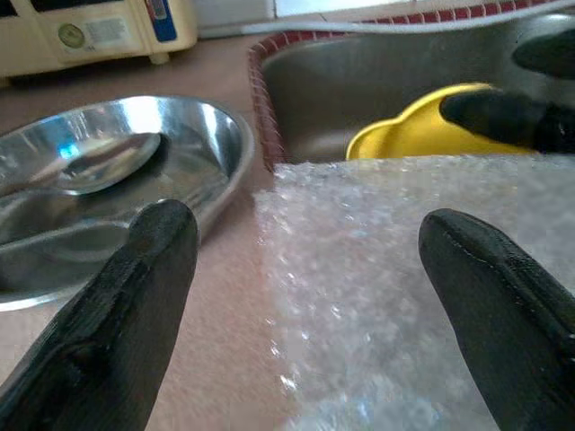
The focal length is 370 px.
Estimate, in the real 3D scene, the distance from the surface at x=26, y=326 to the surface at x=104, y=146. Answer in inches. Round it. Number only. 5
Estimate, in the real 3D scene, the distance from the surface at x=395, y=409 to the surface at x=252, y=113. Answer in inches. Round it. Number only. 9
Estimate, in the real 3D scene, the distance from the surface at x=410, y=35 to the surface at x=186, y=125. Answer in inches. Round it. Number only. 13
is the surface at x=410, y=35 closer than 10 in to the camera No
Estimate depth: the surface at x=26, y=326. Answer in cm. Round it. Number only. 14
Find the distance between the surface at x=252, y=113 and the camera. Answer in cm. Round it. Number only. 27
